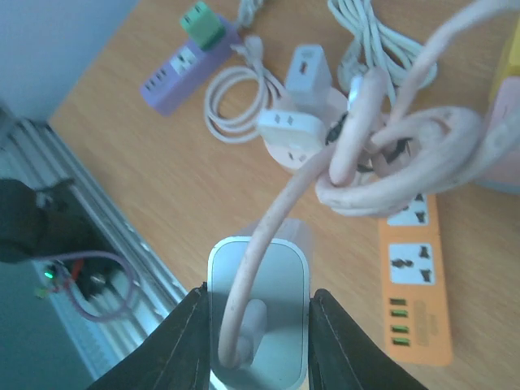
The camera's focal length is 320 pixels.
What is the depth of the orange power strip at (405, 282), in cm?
25.2
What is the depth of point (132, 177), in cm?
46.5
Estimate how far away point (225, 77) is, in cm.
43.7
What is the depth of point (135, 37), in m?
0.55
